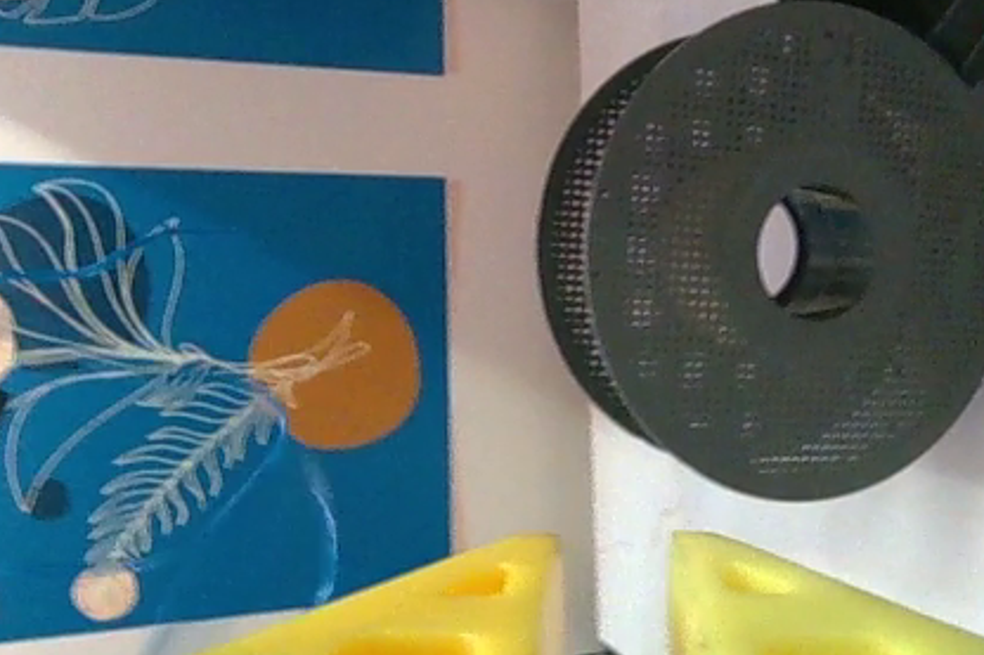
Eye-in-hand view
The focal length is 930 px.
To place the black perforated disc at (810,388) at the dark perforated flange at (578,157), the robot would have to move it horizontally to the left in the image.
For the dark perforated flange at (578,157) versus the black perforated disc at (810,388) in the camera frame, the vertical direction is up.
